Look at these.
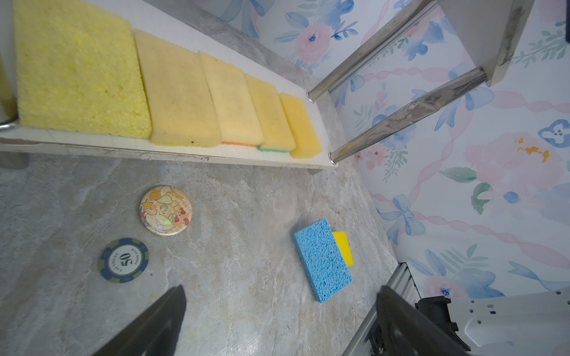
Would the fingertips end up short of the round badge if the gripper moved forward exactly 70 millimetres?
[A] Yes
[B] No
[A]
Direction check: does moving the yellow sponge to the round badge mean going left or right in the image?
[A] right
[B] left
[B]
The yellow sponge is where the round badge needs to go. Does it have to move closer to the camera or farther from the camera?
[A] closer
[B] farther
[B]
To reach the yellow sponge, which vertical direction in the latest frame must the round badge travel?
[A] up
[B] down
[A]
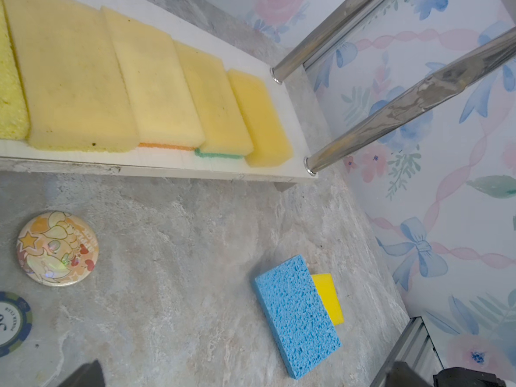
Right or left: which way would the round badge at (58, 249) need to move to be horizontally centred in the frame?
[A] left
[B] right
[B]
